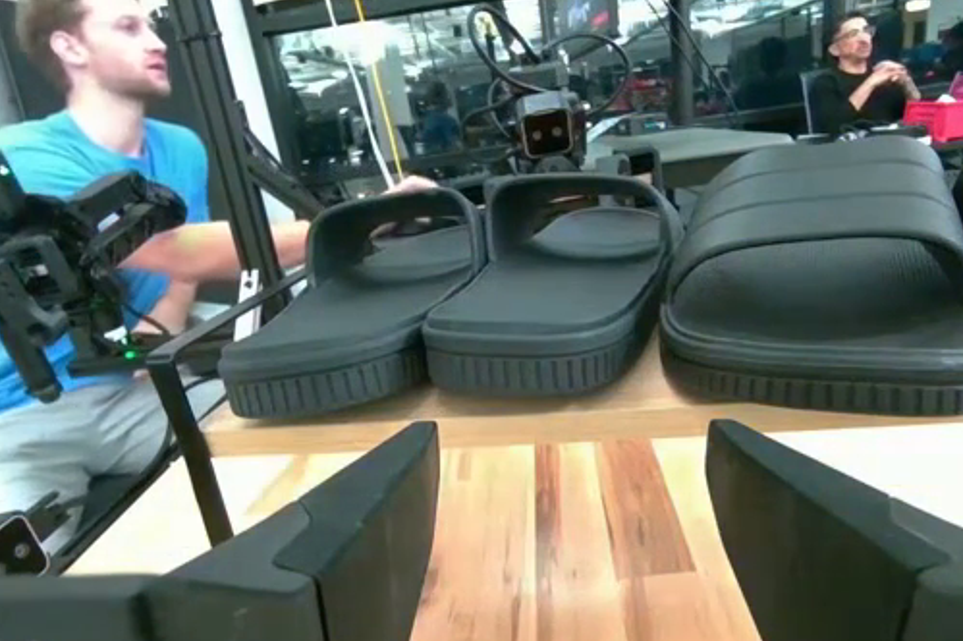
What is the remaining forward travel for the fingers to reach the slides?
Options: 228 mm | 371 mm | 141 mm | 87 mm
141 mm
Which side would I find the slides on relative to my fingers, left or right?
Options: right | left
right
